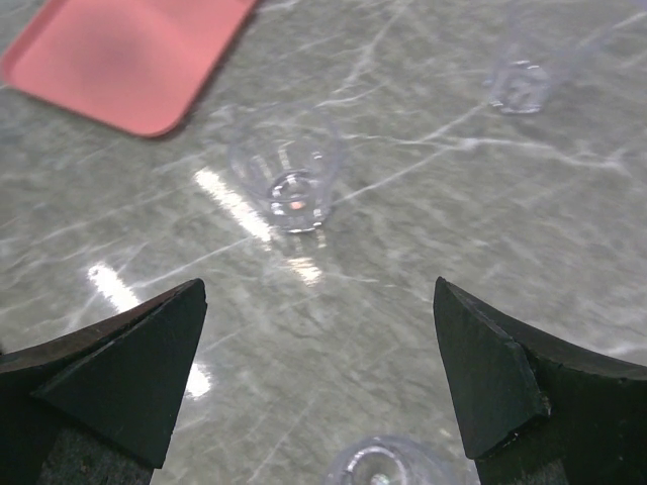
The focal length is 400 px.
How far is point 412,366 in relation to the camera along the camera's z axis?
1.067 feet

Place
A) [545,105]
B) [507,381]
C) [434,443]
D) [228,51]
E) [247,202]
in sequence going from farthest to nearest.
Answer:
[228,51], [545,105], [247,202], [434,443], [507,381]

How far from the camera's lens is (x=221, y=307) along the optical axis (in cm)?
34.5

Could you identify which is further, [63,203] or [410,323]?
[63,203]

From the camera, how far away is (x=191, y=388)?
1.064ft

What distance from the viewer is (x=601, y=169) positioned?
1.241 feet

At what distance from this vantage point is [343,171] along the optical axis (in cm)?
38.4

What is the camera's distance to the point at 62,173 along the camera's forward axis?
1.288 feet

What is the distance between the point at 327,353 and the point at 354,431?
0.209 feet

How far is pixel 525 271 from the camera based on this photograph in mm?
348

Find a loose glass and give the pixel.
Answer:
(287, 172)

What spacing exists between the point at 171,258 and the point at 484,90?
1.160 feet

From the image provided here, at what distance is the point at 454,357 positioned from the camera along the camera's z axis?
0.123 meters

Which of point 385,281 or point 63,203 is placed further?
point 63,203

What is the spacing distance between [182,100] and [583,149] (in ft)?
1.334

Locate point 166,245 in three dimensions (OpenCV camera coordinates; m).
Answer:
(-0.152, 0.004, 0.365)

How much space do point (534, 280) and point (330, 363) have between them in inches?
7.52

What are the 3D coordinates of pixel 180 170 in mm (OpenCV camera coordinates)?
(-148, -69, 389)
